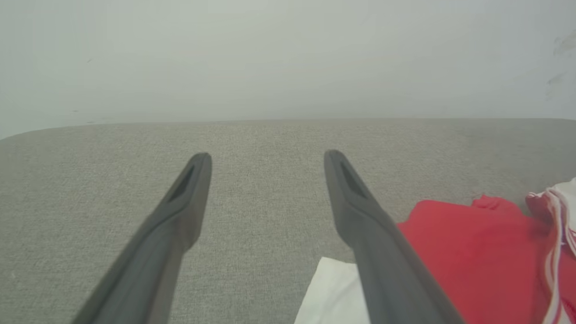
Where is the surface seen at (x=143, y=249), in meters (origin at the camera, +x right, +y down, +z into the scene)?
(-0.034, 0.020, 0.067)

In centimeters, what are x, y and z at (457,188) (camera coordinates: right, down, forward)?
(18.8, 3.0, 32.2)

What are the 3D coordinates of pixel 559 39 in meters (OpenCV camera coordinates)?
(0.614, -0.275, 0.609)

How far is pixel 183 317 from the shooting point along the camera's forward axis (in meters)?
0.201

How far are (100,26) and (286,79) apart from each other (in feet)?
1.193

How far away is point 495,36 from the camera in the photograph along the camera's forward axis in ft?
1.934

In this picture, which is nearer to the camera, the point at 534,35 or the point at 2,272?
the point at 2,272

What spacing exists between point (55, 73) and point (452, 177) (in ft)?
2.324

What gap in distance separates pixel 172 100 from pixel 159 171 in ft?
1.046

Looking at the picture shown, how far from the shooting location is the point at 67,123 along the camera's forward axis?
1.949 ft

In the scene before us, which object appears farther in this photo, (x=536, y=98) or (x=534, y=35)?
(x=536, y=98)

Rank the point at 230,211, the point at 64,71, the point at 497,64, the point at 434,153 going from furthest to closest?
the point at 497,64
the point at 64,71
the point at 434,153
the point at 230,211

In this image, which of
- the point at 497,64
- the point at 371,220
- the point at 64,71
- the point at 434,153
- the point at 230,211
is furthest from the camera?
the point at 497,64

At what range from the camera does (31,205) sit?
0.273 m

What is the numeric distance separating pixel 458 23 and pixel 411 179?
1.429 ft

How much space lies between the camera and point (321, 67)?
1.916 ft

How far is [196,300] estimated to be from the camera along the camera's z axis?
0.211 m

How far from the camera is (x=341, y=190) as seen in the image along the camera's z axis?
87mm

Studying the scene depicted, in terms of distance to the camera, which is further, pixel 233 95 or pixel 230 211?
pixel 233 95

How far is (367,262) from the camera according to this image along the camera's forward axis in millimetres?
72

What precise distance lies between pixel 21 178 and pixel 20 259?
129mm

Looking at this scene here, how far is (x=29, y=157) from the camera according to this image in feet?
1.121

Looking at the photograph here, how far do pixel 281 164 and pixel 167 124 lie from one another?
0.684 feet
